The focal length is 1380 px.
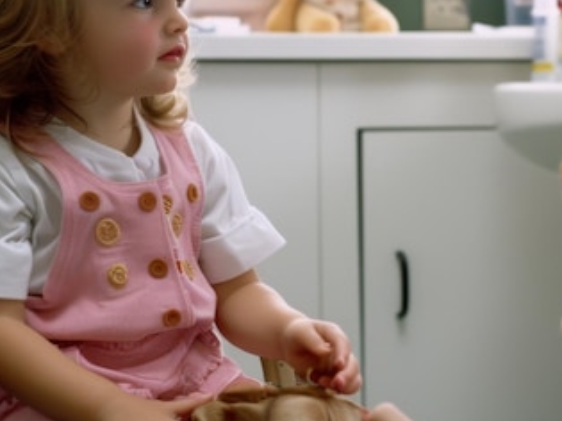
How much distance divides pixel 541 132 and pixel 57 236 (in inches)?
40.6

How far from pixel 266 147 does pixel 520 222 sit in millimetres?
464

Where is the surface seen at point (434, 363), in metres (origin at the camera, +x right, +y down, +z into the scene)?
(0.26, 0.26, 2.34)

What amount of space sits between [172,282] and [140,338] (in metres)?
0.06

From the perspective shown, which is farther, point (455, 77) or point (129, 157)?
point (455, 77)

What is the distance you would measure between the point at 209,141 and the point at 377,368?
0.92 m

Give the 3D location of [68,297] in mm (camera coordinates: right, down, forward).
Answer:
(-201, 82, 1327)

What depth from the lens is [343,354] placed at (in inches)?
53.5

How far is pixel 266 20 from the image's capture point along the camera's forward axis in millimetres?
2493

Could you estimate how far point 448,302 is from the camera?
92.1 inches

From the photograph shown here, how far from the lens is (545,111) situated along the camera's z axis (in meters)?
2.11

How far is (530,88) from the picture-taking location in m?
2.11

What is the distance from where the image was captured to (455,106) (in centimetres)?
229

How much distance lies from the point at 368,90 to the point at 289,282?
34 cm

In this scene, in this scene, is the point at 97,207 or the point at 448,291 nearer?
the point at 97,207

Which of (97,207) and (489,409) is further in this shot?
(489,409)

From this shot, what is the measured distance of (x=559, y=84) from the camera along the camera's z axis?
84.8 inches

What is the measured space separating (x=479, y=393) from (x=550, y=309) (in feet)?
0.63

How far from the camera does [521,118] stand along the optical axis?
2.12 metres

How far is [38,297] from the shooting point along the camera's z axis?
1322mm

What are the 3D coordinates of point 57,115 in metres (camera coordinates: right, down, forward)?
(-0.22, -0.09, 1.39)
